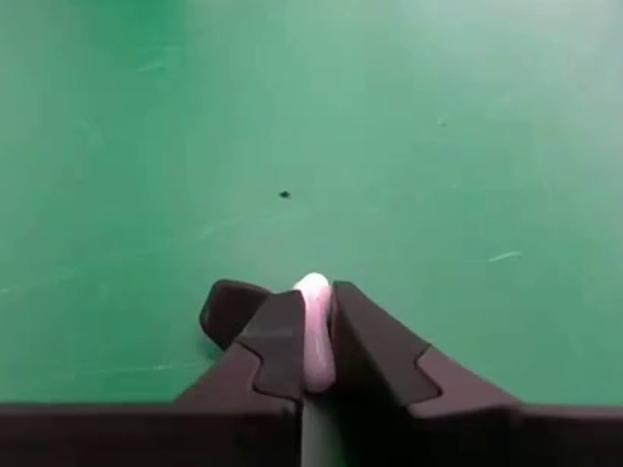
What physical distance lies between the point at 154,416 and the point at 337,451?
0.067 m

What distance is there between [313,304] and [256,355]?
0.028 metres

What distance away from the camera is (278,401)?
0.061m

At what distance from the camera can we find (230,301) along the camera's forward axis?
0.099 metres

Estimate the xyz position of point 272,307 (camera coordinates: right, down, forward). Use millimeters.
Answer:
(-7, 14, 90)

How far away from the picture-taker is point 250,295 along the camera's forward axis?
0.325 ft

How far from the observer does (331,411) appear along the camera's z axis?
95 millimetres

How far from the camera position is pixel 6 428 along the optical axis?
0.033 m

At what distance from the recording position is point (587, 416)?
0.036 metres

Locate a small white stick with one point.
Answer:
[312,310]

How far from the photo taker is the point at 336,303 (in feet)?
0.322

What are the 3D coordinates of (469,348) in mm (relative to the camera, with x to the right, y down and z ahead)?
(34, 25, 109)

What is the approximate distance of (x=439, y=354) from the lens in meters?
0.071

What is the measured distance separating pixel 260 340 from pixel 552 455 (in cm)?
4.5

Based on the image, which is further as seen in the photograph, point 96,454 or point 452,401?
point 452,401

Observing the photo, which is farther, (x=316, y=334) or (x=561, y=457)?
(x=316, y=334)

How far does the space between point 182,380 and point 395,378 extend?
5.0 centimetres

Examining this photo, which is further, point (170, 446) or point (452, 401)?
point (452, 401)
